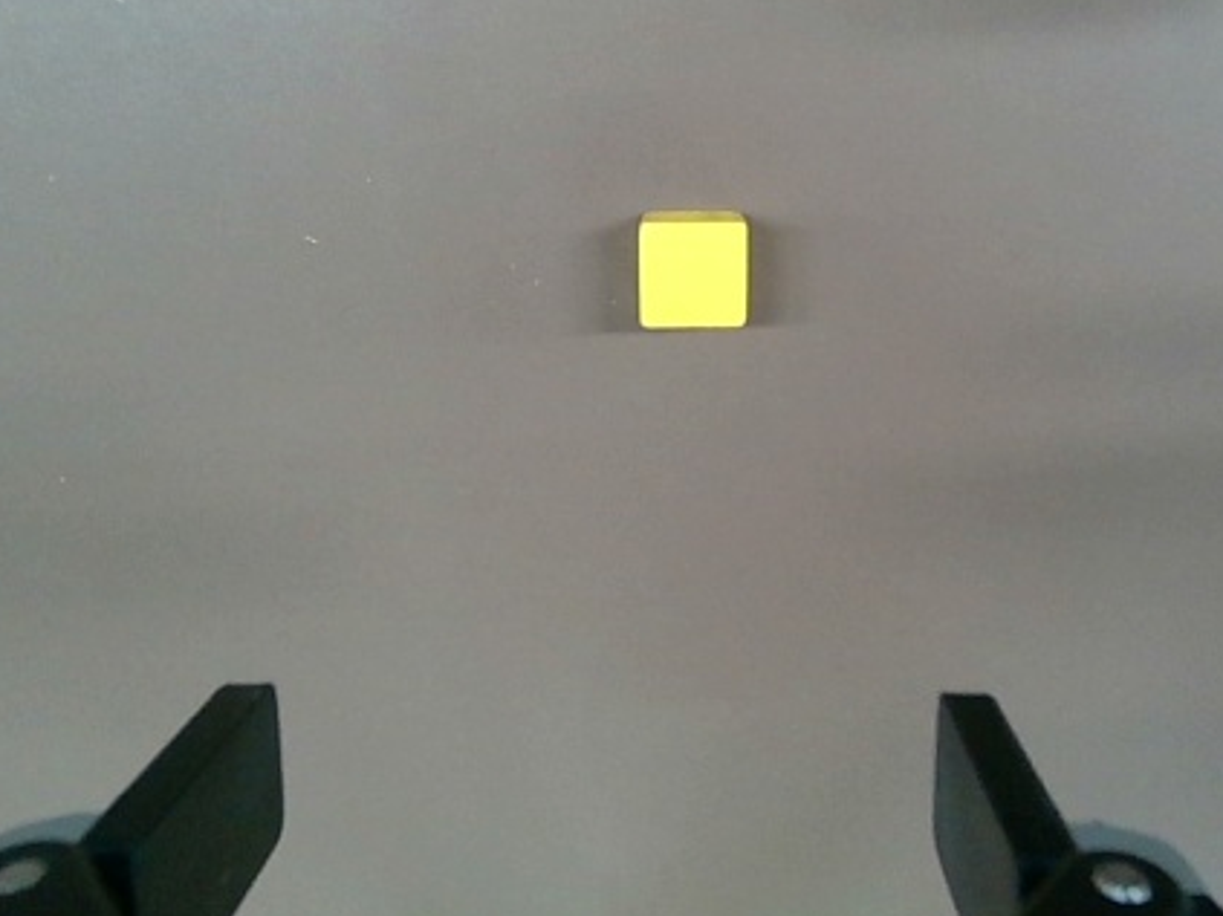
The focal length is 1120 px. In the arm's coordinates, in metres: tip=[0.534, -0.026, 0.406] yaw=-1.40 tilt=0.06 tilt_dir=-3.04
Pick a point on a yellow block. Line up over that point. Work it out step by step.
Yellow block: pixel (695, 275)
Going straight down, the gripper lands at: (664, 309)
Gap right in the picture ≈ 0.015 m
Gap up in the picture ≈ 0.015 m
Picture right, in the arm's axes = (cos(yaw), sin(yaw)) = (cos(-1.40), sin(-1.40)) = (0.170, -0.985)
Picture up, in the arm's axes = (-sin(yaw), cos(yaw)) = (0.985, 0.170)
Move = gap right · picture right + gap up · picture up = 0.015 · (0.170, -0.985) + 0.015 · (0.985, 0.170) = (0.017, -0.012) m
Goal = tip + move = (0.534, -0.026) + (0.017, -0.012) = (0.551, -0.038) m
Length of the move = √(0.017² + (-0.012)²) = 0.021 m
Already lined up (within 0.02 m)? 0.021 ≥ 0.02, so no
